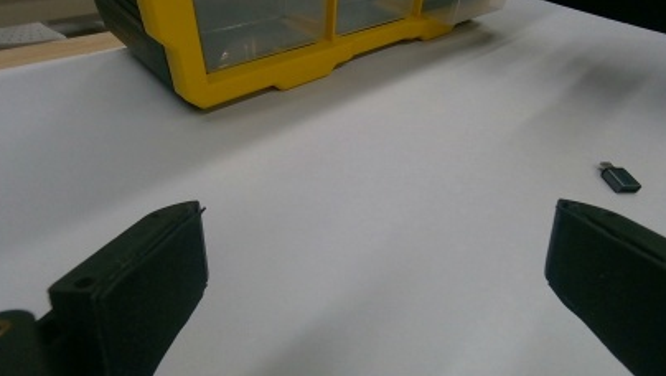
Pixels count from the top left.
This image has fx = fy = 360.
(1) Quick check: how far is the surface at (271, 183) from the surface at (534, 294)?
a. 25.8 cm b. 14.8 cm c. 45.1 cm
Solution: b
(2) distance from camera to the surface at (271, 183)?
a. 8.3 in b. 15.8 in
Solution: a
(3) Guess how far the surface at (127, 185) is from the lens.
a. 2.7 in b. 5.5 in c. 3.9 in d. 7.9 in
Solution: d
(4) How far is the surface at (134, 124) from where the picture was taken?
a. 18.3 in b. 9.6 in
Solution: b
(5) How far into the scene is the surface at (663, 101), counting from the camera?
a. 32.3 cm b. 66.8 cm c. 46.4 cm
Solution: a
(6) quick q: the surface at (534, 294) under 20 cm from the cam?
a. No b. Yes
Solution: b
